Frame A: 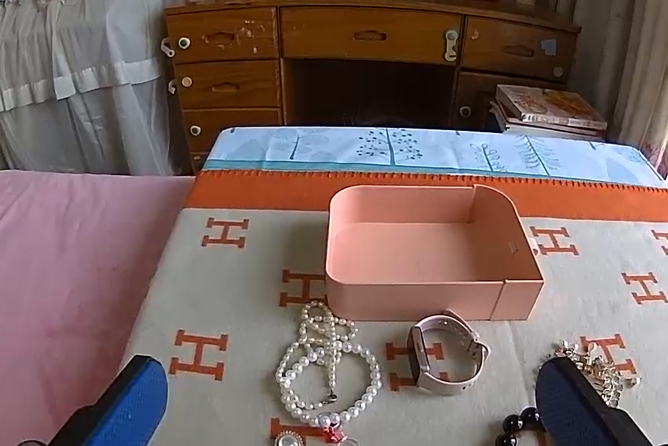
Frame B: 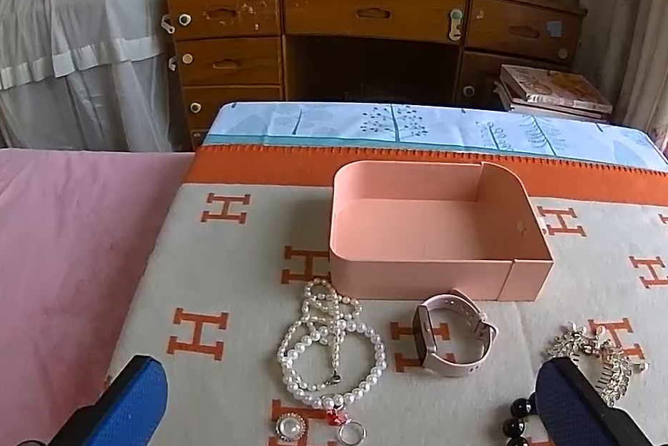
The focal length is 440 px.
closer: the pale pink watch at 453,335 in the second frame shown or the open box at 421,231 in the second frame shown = The pale pink watch.
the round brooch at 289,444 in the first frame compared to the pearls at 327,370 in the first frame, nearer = The round brooch.
